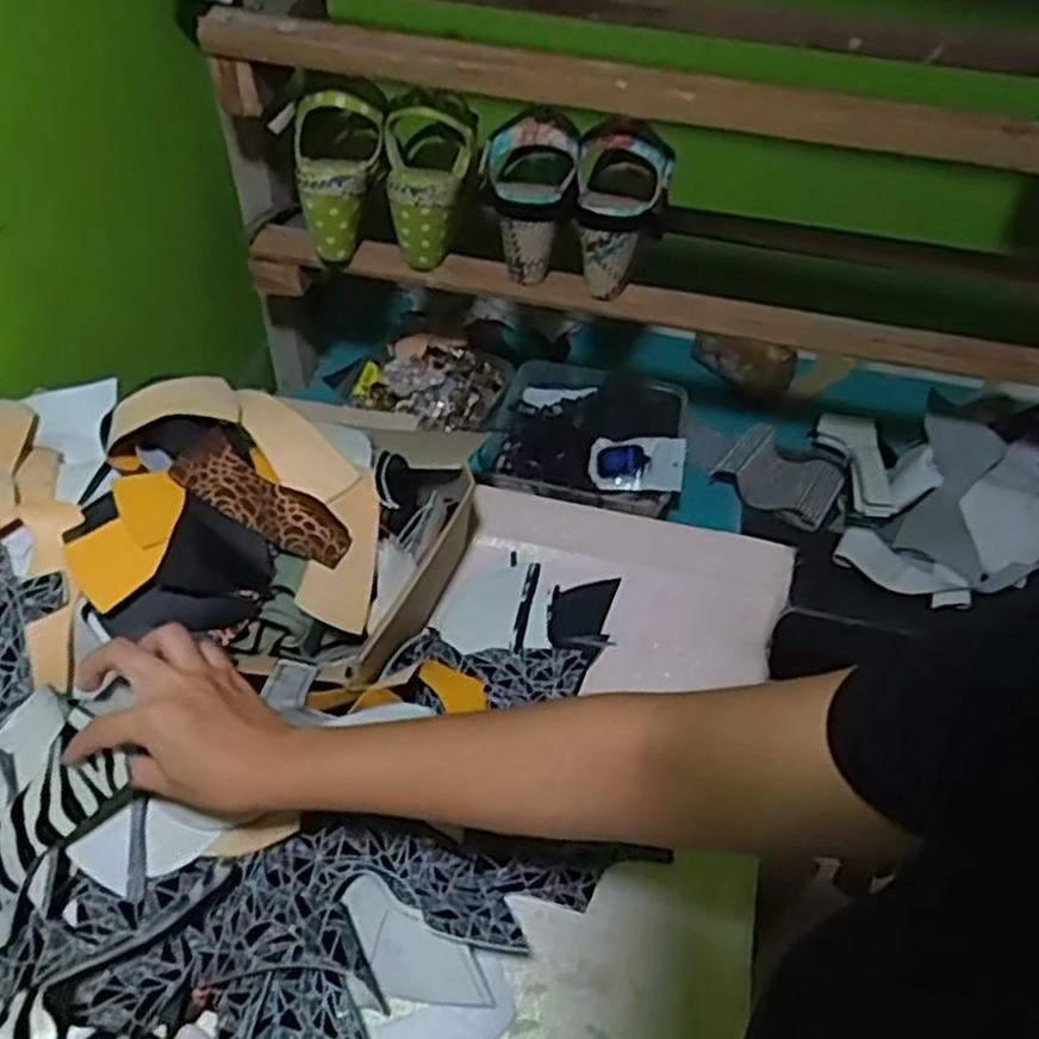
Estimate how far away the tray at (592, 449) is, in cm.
98.0
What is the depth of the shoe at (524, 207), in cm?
79.4
